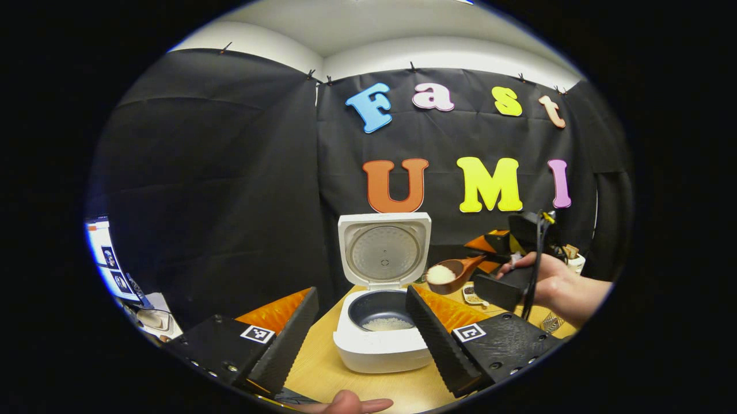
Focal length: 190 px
how far away is point (299, 126) from point (509, 118)
Measure in cm. Round it. Say it as you would aloud. one hundred eleven centimetres
Along the viewing direction, how far away is point (386, 298) (cm)? Round it. Say it as you would aloud. forty-five centimetres
Measure how much further back point (319, 75) is relative to point (509, 118). Measure in cm. Round it. Say it as you would aloud. thirty-one centimetres
